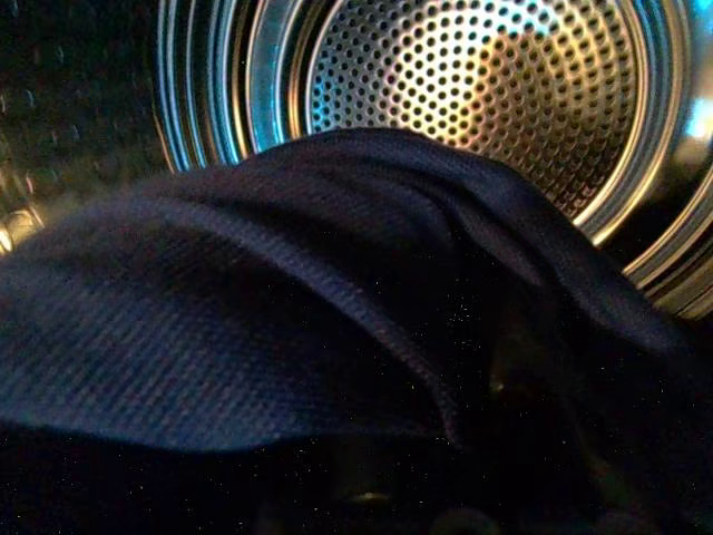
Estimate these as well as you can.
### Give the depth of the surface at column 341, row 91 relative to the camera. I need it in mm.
495

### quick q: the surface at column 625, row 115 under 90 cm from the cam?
Yes

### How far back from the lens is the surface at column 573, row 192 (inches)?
17.8

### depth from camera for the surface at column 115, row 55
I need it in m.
0.411

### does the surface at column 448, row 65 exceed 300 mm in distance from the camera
Yes

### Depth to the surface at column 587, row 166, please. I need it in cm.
43.7

